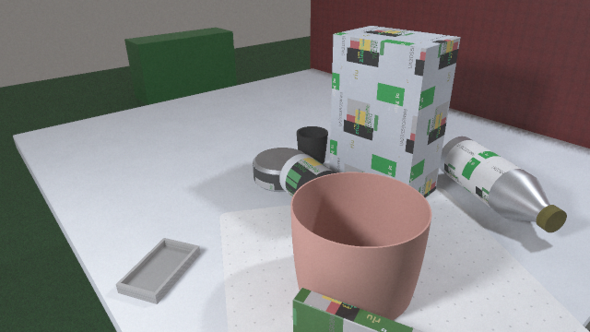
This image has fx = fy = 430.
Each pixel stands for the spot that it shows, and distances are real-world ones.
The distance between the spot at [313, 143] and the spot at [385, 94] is 172 millimeters.
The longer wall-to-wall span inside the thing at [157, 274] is 75 millimeters.
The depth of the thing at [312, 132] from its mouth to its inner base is 44 millimeters.
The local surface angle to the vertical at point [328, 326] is 0°.
